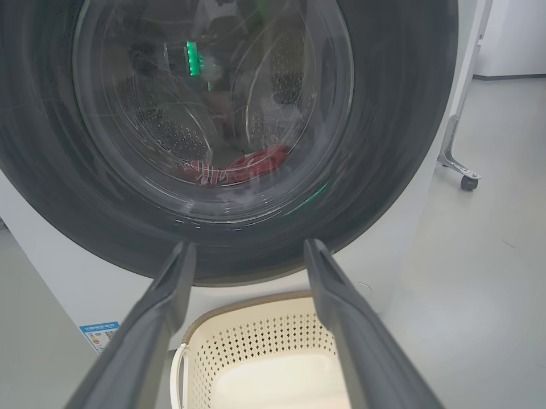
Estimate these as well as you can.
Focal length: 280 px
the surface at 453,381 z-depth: 18.3 in
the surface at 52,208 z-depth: 10.5 in
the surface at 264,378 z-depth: 18.3 in
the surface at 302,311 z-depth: 18.0 in
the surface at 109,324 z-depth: 16.0 in
